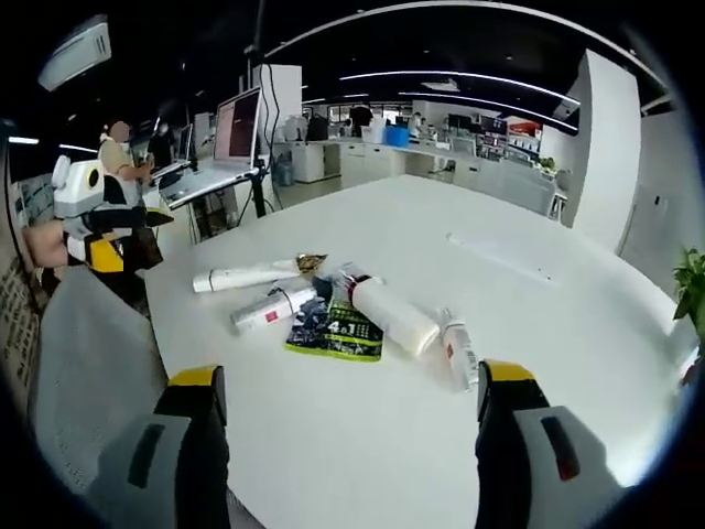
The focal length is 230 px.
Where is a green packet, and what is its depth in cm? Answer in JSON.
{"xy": [328, 330], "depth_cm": 28.2}
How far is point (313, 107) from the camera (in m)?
4.507
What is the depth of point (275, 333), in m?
0.278
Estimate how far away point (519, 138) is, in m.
3.424
